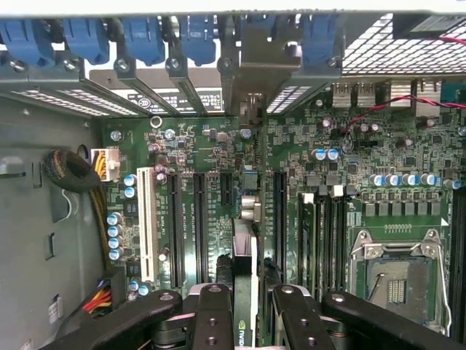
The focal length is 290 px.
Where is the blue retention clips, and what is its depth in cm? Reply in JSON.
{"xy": [142, 37], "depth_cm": 9.6}
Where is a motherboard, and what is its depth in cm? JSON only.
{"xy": [365, 156], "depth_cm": 22.3}
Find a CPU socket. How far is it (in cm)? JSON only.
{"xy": [397, 274], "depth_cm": 22.9}
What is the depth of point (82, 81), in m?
0.115
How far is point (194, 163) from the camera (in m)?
0.222
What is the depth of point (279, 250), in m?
0.225
